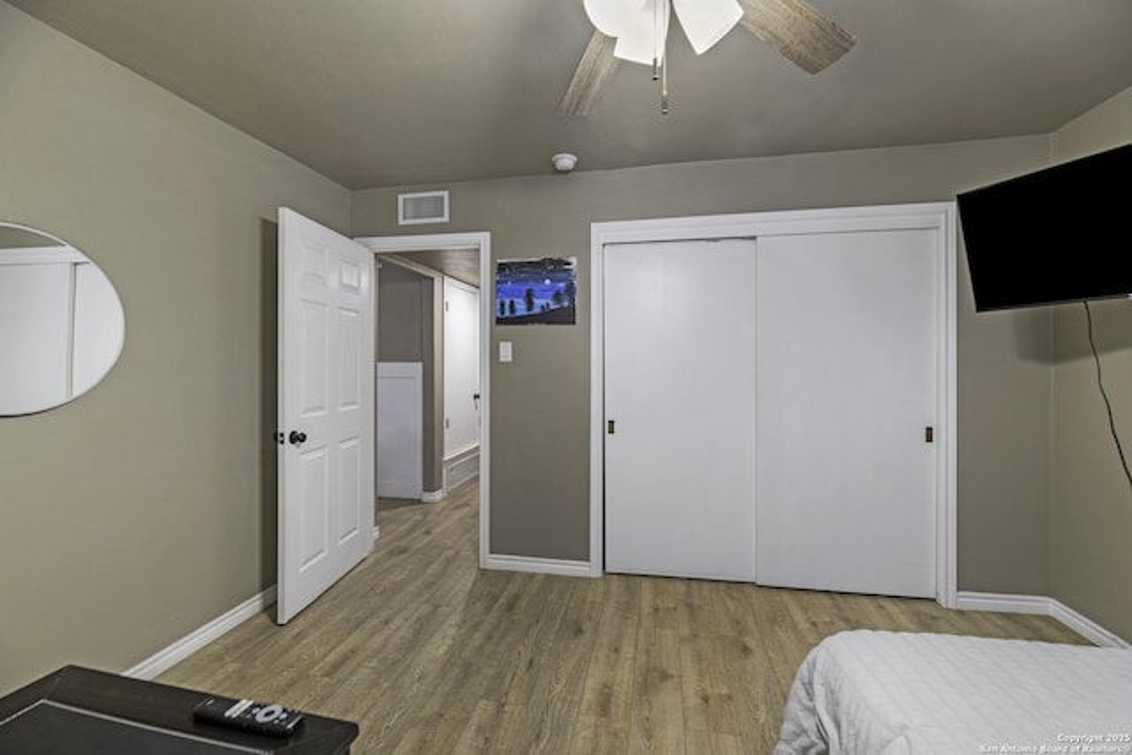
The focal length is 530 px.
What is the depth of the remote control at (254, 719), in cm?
102.0
